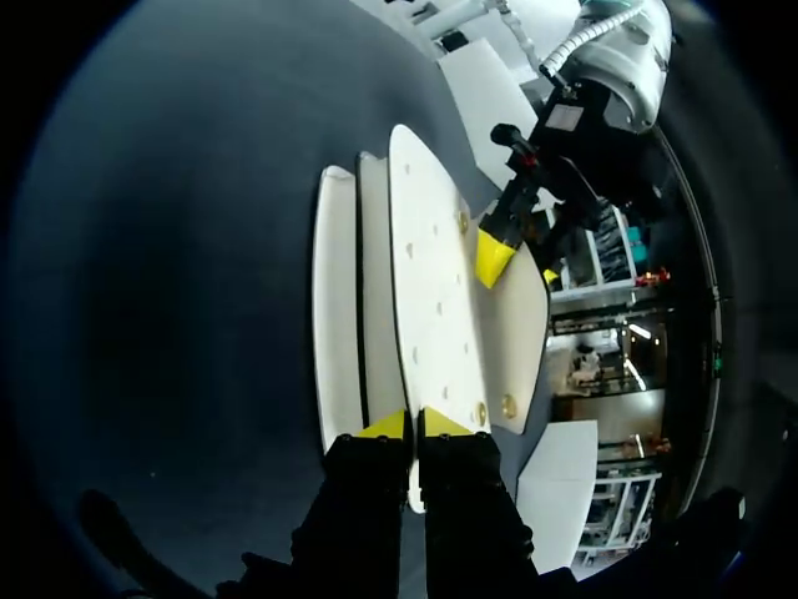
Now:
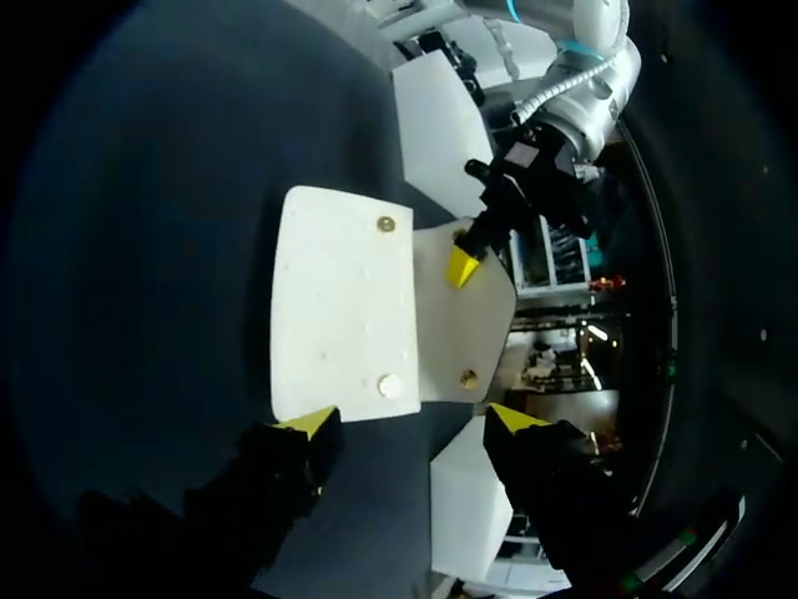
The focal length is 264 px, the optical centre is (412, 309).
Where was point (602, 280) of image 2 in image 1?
[648, 275]
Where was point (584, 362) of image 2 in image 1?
[627, 363]
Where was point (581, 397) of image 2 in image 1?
[626, 399]
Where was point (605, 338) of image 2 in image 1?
[648, 337]
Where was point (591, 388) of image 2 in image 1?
[635, 389]
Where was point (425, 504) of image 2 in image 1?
hidden
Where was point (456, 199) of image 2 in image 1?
hidden
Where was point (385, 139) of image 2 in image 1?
[451, 122]
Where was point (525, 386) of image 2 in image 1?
[571, 390]
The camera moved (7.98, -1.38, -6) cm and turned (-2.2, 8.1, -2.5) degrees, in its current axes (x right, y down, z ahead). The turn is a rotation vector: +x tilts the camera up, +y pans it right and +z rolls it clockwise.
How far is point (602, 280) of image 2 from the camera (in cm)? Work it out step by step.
Match in image 1: (648, 275)
Lens distortion: too large to triangulate
Estimated depth ≈ 191.2 cm
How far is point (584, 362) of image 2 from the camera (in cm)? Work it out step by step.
Match in image 1: (627, 363)
Lens distortion: too large to triangulate
Estimated depth ≈ 312.9 cm
